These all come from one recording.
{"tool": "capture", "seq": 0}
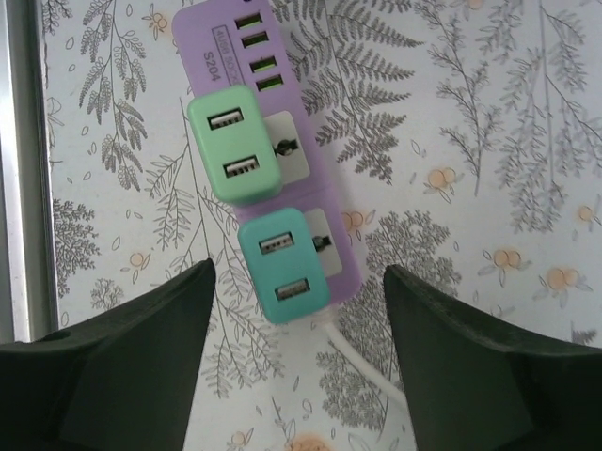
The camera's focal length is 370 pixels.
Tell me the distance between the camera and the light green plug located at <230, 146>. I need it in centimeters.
Approx. 13.2 centimeters.
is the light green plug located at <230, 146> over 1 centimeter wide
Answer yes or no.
Yes.
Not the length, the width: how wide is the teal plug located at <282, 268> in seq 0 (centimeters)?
Approx. 2.6 centimeters.
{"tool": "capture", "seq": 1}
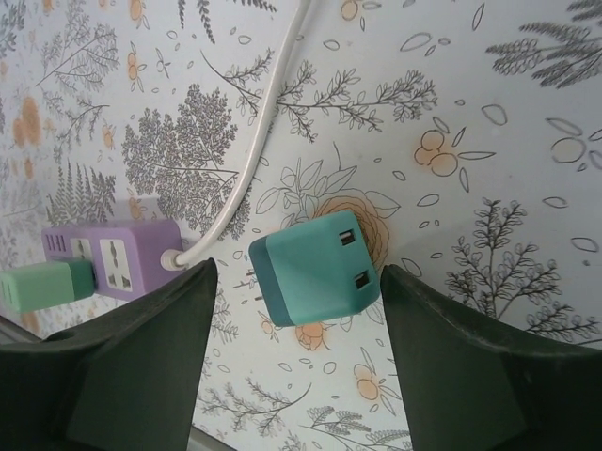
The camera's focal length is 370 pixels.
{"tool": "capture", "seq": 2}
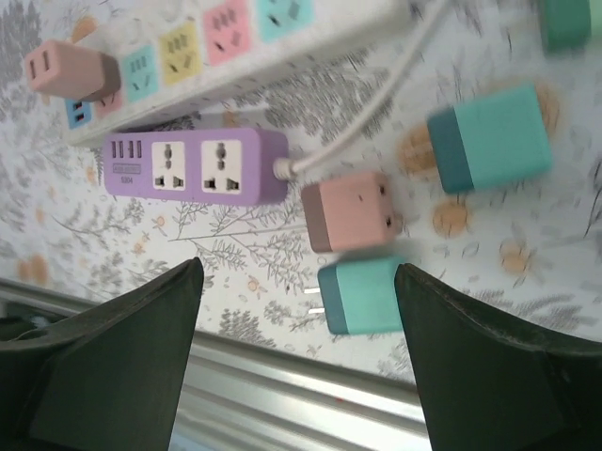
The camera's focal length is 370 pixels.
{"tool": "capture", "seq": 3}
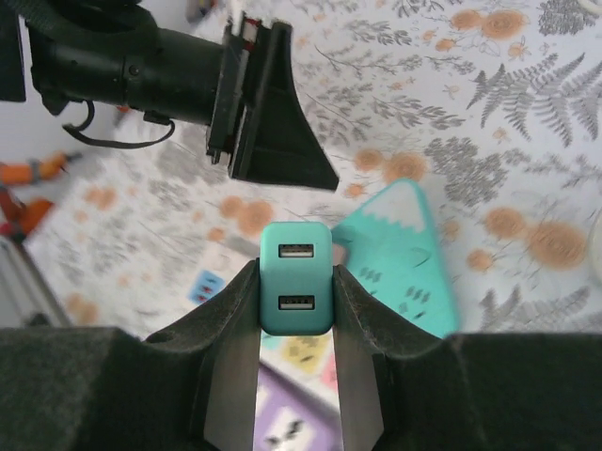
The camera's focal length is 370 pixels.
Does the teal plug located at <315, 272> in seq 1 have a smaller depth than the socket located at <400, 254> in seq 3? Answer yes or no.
Yes.
